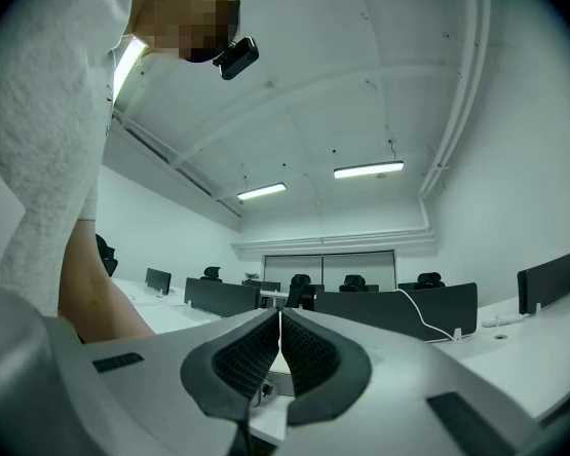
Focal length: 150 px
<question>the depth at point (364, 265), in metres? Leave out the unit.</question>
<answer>3.412</answer>
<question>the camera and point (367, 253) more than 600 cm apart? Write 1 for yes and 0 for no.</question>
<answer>0</answer>
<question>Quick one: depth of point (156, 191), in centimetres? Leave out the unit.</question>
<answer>260.3</answer>
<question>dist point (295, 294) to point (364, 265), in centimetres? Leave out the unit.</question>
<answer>234.9</answer>
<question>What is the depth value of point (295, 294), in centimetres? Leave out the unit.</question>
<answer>183.5</answer>
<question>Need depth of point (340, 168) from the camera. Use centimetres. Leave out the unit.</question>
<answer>244.6</answer>
